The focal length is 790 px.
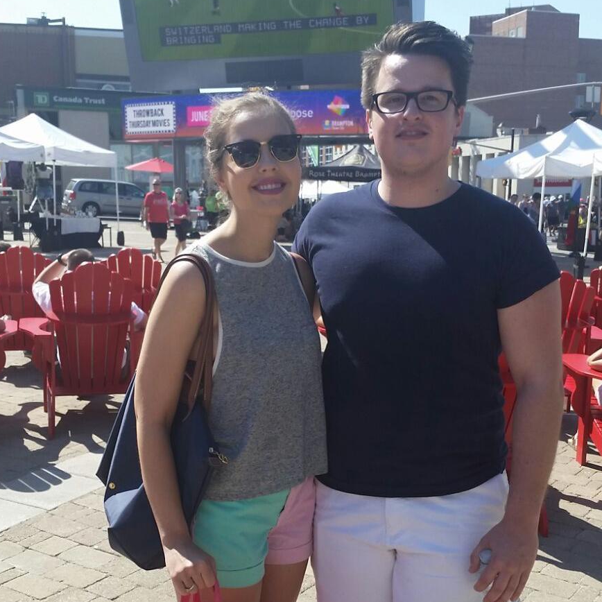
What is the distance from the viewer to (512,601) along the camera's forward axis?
6.39ft

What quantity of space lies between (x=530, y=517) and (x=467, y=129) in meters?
35.2

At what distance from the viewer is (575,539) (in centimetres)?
410

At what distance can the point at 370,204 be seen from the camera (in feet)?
6.88

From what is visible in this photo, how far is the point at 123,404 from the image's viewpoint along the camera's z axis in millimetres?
2056

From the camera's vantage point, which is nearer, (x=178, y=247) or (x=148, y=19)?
(x=178, y=247)

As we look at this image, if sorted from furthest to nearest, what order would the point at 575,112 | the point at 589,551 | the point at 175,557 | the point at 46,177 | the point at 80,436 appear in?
1. the point at 46,177
2. the point at 575,112
3. the point at 80,436
4. the point at 589,551
5. the point at 175,557

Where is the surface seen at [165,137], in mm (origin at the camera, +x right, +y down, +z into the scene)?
(-5272, -6350, 30624)

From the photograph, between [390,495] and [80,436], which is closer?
[390,495]

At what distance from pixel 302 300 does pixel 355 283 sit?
17 centimetres

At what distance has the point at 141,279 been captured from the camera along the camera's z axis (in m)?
7.92

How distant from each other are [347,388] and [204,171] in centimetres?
79

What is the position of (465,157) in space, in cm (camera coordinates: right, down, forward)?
(1011, -879, 4829)

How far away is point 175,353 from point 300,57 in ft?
97.8

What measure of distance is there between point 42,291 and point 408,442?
4.79 meters

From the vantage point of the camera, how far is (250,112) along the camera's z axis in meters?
2.05

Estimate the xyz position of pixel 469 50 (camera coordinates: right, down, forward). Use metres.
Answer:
(0.44, -0.66, 2.06)

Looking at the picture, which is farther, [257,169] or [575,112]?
[575,112]

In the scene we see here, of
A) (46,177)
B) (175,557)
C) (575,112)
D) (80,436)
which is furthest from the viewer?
(46,177)

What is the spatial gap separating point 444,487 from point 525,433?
0.24m

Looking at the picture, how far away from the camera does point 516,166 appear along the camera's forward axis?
15669mm

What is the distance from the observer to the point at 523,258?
1890 mm

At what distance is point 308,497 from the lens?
2126mm
